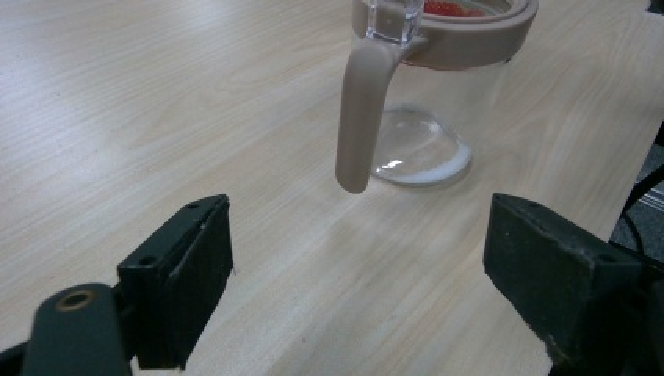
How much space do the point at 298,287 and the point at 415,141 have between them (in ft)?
0.305

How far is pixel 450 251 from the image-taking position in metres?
0.171

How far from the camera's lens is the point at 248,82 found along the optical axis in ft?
0.877

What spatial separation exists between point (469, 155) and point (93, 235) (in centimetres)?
20.7

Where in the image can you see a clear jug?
[426, 133]

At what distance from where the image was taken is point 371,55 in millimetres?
123

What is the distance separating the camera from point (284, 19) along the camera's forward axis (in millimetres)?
349

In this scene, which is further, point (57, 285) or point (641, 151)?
point (641, 151)

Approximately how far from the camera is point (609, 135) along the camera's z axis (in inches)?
9.24

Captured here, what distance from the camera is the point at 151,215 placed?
18.0cm

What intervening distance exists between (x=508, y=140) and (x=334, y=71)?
0.145 metres

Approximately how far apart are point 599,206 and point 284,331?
0.186 meters

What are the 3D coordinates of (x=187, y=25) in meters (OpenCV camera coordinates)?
(-0.140, -0.158, 0.330)

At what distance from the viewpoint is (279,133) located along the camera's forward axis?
0.746 feet

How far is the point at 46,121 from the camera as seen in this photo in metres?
0.226

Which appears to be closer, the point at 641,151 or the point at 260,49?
the point at 641,151

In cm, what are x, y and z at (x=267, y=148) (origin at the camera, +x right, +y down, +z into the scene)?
(-4.1, -2.5, 21.7)

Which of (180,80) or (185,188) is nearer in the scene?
(185,188)
